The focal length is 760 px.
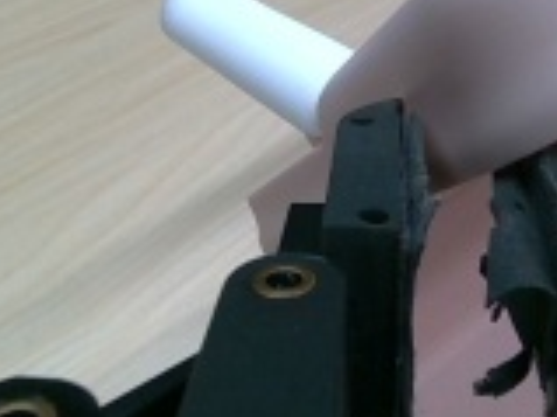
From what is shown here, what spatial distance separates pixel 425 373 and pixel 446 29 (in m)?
0.256

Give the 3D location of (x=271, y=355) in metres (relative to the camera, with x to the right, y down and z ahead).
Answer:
(0.000, 0.012, 0.064)

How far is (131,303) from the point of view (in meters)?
0.364

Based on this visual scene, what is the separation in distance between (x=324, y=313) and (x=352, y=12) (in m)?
0.431

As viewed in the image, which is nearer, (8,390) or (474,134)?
(8,390)

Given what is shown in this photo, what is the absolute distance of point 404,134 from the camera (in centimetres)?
10.0

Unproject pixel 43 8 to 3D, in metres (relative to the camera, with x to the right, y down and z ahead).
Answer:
(-0.145, -0.126, 0.493)

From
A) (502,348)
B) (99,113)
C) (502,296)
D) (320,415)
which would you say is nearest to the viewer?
(320,415)

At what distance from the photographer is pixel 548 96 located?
0.287 feet

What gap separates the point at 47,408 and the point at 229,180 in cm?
33.8

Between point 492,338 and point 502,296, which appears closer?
point 502,296

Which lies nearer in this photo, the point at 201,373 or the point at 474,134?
the point at 201,373

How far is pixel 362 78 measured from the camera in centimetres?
12.0

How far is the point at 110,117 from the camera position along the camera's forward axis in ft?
1.422

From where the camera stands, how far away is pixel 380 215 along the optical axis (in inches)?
3.12

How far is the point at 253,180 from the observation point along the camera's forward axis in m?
0.401

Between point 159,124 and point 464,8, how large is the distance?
0.350 m

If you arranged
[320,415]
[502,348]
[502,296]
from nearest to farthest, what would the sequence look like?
[320,415], [502,296], [502,348]

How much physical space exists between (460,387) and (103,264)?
174mm

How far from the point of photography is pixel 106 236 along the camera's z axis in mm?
387

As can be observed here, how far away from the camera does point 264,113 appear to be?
0.428 metres

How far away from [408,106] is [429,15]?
1.6cm

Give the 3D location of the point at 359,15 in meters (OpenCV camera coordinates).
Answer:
(0.051, -0.122, 0.472)
